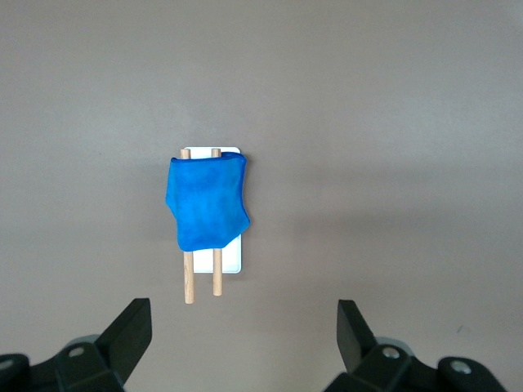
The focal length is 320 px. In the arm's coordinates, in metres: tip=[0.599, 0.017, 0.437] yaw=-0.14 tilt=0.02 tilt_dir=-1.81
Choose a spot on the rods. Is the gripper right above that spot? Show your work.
Rods: at (189, 282)
Where the gripper would land: (259, 207)
Gap right in the image: about -0.109 m
Gap up in the image: about -0.101 m
Image right, in the arm's axes = (cos(yaw), sin(yaw)) = (cos(-0.14), sin(-0.14)) = (0.990, -0.140)
Image up, in the arm's axes = (-sin(yaw), cos(yaw)) = (0.140, 0.990)
Move = gap right * image right + gap up * image up = -0.109 * (0.990, -0.140) + (-0.101) * (0.140, 0.990) = (-0.122, -0.085) m
Goal = tip + move = (0.599, 0.017) + (-0.122, -0.085) = (0.477, -0.068) m
Distance to move = sqrt((-0.122)^2 + (-0.085)^2) = 0.149 m
Lined up (within 0.02 m)? 0.149 >= 0.02, so no
